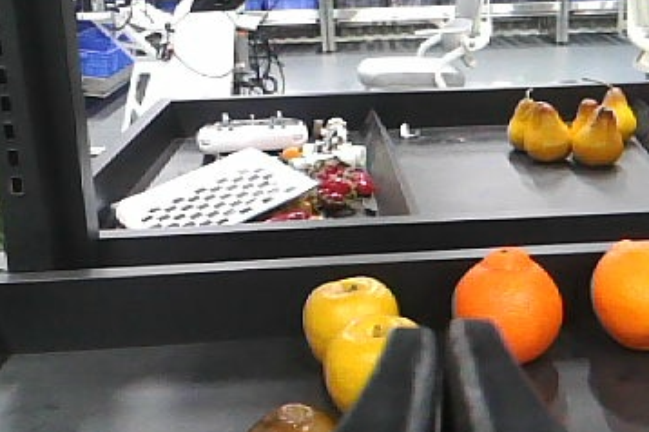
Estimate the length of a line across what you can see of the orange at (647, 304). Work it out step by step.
True size ~ 9.2 cm
Edge pixels: (647, 240), (647, 349)
Size in pixels = 349 - 240 = 109 px
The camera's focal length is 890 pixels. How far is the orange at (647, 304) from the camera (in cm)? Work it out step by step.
Depth = focal length * true size / size in pixels = 890 * 9.2 / 109 = 75.1 cm
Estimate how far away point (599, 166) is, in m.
1.320
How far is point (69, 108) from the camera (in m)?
0.813
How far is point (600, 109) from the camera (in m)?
1.315
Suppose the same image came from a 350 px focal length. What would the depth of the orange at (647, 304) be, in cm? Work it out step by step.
Depth = focal length * true size / size in pixels = 350 * 9.2 / 109 = 29.5 cm
